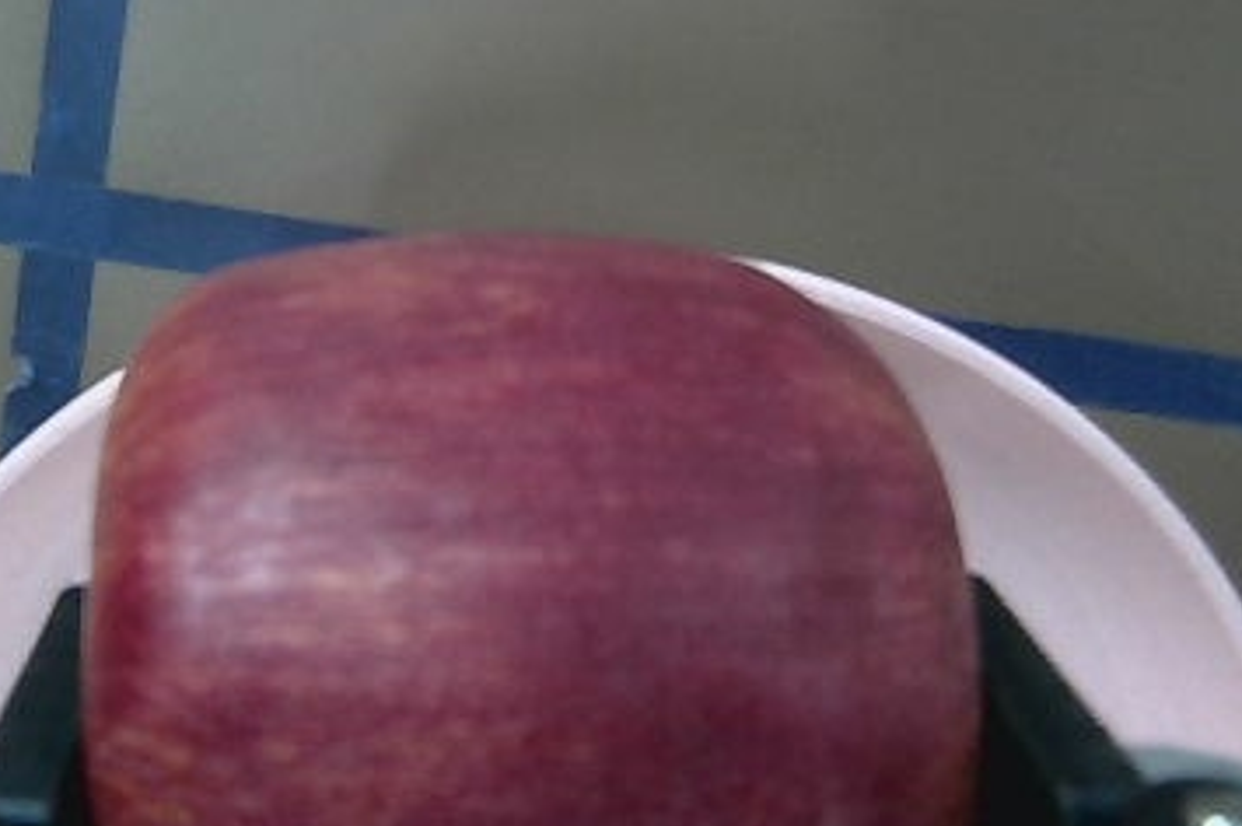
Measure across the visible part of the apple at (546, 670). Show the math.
Actual size: about 6.9 cm
Edges: (85, 670), (977, 670)
Size in pixels = 977 - 85 = 892 px
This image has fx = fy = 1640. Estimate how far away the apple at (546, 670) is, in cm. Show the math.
Depth = focal length * actual size / size in pixels = 1640 * 6.9 / 892 = 12.7 cm
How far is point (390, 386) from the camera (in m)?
0.127
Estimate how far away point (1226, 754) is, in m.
0.208
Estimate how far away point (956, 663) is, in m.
0.127
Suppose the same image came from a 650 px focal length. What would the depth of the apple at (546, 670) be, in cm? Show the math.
Depth = focal length * actual size / size in pixels = 650 * 6.9 / 892 = 5.0 cm
